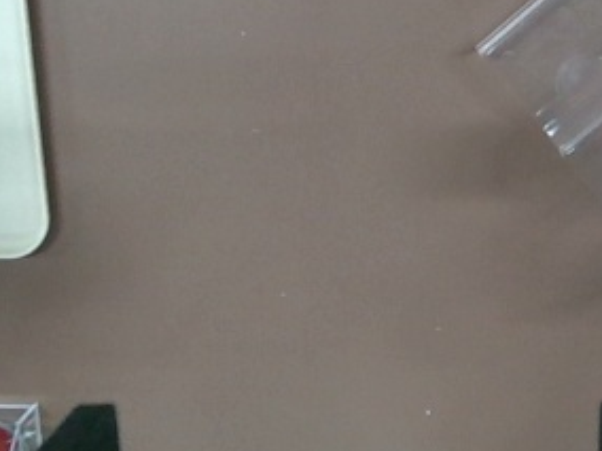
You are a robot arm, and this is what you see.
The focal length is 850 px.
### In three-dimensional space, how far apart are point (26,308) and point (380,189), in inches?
11.8 inches

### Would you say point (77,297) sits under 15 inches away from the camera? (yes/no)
No

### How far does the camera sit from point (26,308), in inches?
28.3 inches

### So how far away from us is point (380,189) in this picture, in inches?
25.0 inches

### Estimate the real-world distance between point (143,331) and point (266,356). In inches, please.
3.9 inches

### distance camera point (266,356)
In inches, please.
27.5 inches

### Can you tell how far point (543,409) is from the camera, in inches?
26.6 inches

